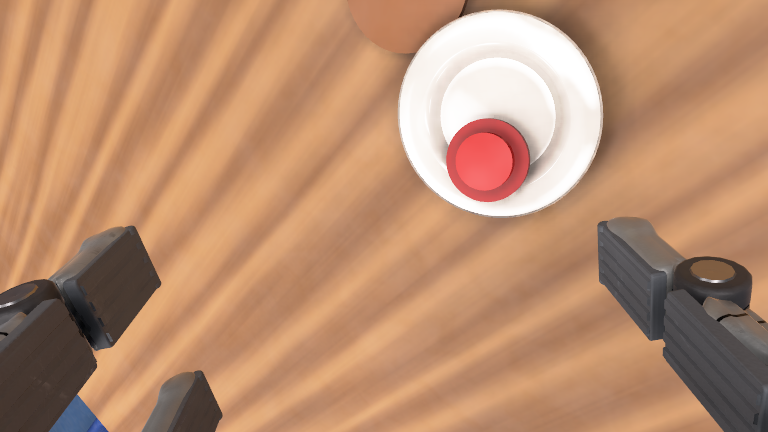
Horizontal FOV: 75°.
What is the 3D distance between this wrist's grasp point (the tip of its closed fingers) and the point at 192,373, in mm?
69

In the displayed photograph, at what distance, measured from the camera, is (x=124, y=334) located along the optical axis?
24.23 inches

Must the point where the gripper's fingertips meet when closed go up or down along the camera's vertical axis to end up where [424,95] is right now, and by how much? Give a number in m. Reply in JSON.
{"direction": "up", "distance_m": 0.096}

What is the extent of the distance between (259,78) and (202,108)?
70 millimetres

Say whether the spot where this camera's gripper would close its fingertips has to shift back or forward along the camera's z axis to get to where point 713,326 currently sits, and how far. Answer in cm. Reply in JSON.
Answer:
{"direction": "back", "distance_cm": 5.4}

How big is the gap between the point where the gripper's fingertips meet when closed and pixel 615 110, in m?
0.189

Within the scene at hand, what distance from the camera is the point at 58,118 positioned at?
51.5 cm

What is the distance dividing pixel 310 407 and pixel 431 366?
0.160 m

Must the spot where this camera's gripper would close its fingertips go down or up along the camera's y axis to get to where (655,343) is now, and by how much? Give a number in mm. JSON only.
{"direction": "down", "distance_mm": 55}

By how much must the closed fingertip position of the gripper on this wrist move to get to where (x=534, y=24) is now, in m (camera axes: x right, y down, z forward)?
(0.078, -0.122, 0.108)

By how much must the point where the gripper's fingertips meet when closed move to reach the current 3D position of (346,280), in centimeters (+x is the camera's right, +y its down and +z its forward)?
(-3.1, 3.0, 25.5)

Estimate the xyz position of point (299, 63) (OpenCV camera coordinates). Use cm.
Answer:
(-6.0, -10.8, 35.3)

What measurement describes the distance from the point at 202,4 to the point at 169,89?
0.085 metres

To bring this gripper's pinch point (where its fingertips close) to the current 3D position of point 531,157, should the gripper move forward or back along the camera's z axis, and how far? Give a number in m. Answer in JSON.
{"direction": "forward", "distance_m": 0.142}

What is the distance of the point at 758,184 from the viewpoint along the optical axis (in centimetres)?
25.1

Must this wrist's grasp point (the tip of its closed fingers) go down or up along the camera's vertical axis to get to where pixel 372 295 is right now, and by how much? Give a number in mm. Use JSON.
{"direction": "down", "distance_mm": 41}

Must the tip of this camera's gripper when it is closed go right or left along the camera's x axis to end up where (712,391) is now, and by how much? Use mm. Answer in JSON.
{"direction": "right", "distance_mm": 65}

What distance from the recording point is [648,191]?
276 mm

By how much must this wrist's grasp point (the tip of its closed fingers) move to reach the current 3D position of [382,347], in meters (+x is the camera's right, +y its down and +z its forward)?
(-0.001, 0.087, 0.264)

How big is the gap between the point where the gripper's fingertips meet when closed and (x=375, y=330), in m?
0.270
